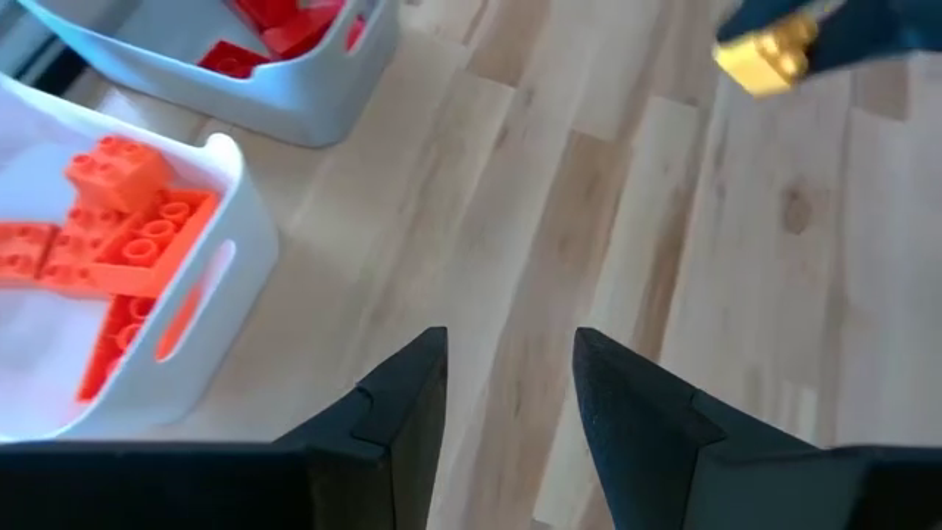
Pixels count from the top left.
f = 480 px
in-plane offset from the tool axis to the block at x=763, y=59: right 4.2 in / up 2.8 in
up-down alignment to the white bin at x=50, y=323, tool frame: down 2.2 in
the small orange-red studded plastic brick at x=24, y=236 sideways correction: left 9.6 in
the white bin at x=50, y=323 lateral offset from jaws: left 9.3 in
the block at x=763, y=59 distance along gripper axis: 4.5 in
